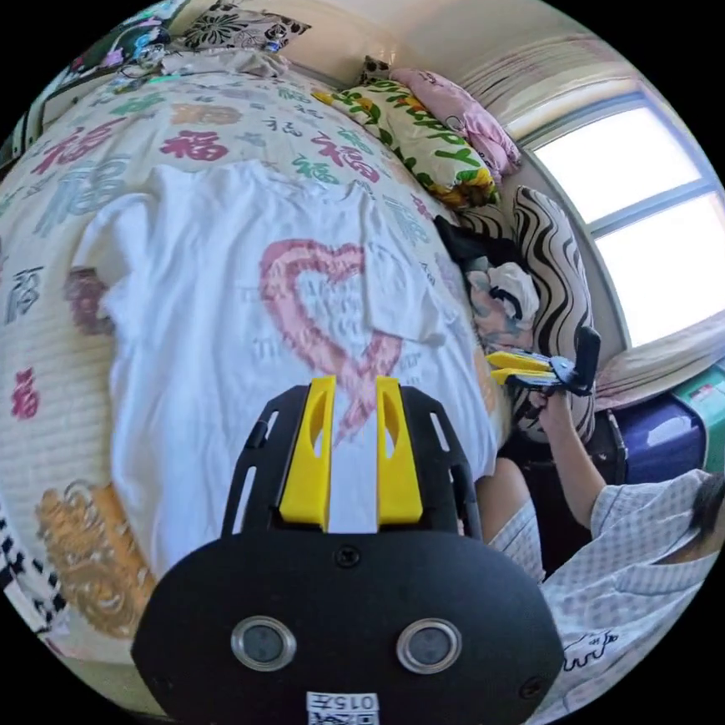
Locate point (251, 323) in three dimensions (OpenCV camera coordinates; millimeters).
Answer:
(-120, -44, 237)

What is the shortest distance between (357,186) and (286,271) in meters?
0.354

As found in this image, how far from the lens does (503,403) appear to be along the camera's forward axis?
622 millimetres

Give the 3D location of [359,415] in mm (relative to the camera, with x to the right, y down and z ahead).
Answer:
(-4, 66, 292)

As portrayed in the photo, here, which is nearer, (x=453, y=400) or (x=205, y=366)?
(x=205, y=366)

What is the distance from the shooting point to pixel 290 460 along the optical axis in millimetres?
74

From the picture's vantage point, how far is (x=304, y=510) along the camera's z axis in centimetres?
5.9

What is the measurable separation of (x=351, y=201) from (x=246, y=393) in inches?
16.80

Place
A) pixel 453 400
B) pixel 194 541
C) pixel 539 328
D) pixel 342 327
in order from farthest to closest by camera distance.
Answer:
pixel 539 328 > pixel 453 400 > pixel 342 327 > pixel 194 541

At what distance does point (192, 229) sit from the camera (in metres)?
0.218

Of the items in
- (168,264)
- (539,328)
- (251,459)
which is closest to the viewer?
(251,459)

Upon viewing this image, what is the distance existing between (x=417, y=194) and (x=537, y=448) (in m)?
0.968

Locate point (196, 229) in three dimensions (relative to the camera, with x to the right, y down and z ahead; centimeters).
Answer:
(-20.4, -16.8, 22.1)

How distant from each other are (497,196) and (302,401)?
4.549 feet

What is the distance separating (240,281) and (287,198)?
193 mm

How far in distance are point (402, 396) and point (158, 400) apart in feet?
0.686

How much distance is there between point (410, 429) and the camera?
8.8cm

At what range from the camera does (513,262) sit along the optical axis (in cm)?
68.7

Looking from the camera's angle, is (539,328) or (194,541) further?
(539,328)

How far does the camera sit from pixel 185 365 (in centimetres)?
18.4

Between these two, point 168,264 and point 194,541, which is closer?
point 194,541

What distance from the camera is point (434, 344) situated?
44.1 cm

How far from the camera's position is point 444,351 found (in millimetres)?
458
